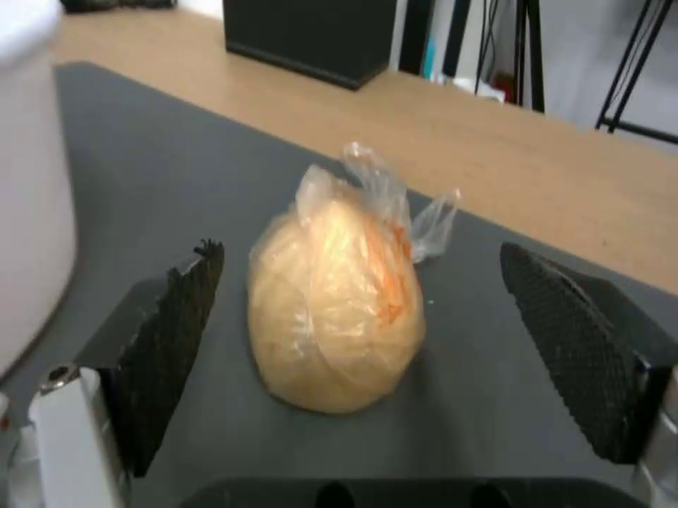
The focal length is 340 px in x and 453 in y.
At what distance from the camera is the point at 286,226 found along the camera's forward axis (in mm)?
141

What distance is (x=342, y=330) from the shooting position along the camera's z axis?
0.123m

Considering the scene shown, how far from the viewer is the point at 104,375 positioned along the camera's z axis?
0.234 feet

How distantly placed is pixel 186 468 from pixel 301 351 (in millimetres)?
52

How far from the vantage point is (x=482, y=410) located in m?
0.148

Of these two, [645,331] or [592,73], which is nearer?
[645,331]

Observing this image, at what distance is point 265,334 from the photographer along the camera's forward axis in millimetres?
132

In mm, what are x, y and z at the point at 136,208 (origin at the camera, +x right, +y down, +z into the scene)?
(-130, -22, 214)

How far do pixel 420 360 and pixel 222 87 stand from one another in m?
0.306

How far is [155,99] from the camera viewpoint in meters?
0.319

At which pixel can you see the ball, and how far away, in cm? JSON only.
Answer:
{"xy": [335, 311], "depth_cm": 12.4}

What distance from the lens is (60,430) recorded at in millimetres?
61

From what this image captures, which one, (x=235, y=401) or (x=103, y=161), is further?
(x=103, y=161)

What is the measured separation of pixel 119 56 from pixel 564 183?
18.70 inches

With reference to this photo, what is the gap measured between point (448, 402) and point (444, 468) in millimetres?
24

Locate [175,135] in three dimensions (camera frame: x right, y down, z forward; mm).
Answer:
(-136, -73, 277)

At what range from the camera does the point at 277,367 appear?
0.425ft

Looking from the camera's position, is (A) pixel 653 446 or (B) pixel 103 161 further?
(B) pixel 103 161
